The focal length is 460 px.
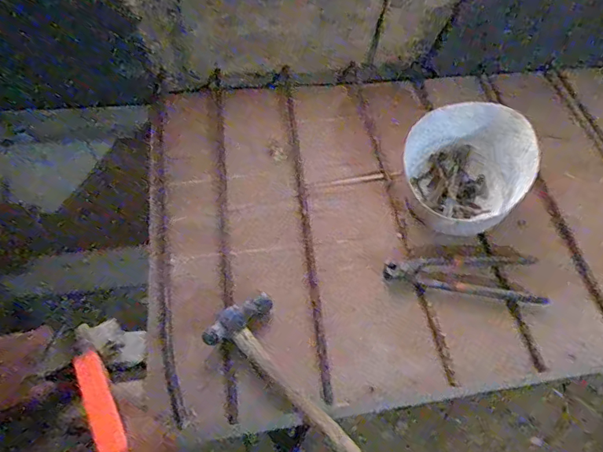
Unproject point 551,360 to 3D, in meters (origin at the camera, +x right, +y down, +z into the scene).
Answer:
(0.329, 0.177, 0.605)

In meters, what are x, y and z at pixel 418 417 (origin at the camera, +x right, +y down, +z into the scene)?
(0.140, 0.230, 0.555)

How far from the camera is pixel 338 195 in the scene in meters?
0.750

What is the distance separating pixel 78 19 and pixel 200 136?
9.59 inches

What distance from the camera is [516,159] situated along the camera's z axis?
67.9 cm

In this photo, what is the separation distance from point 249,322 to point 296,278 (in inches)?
3.93

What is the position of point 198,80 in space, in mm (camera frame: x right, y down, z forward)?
(-190, -269, 853)

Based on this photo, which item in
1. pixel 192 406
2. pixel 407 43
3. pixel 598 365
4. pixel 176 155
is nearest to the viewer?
pixel 192 406

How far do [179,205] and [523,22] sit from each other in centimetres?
68.3

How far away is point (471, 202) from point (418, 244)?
11.3 cm

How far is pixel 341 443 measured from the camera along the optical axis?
535 millimetres

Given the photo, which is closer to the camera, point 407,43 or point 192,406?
point 192,406

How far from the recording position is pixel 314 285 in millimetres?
648

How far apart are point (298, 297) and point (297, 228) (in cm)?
11.2

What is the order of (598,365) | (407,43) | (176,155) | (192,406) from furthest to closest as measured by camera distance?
1. (407,43)
2. (176,155)
3. (598,365)
4. (192,406)

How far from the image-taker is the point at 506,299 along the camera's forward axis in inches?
25.42

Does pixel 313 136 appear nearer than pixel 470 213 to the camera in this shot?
No

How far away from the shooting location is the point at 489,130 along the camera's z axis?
735mm

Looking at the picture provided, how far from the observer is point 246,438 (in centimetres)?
54.0

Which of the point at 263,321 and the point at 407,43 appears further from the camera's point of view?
the point at 407,43

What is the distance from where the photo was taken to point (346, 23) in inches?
32.14

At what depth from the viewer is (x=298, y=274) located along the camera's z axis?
2.133 ft

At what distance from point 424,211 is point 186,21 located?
0.504m
